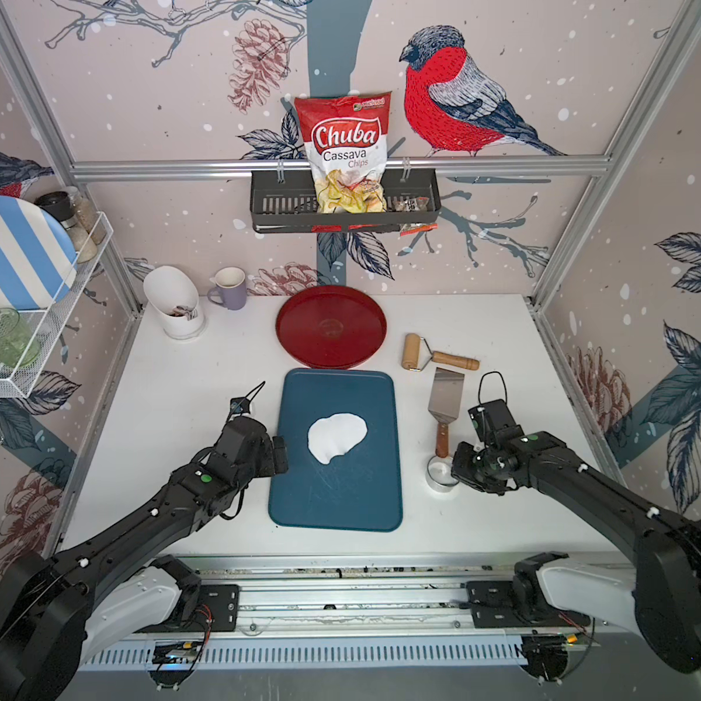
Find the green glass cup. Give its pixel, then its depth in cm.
(2, 332), 71.9 cm
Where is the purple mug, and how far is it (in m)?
(229, 290), 1.164 m
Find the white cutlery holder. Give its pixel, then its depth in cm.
(173, 291), 109.9 cm
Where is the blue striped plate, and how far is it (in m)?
(7, 253), 0.741 m
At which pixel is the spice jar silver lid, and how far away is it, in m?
(86, 215), 0.869 m
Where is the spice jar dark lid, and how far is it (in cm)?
(61, 205), 80.2 cm
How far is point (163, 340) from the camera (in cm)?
115.1
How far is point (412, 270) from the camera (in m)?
1.23
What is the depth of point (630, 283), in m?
0.93
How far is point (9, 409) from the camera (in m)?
0.80
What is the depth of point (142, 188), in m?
1.01
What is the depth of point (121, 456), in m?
0.95
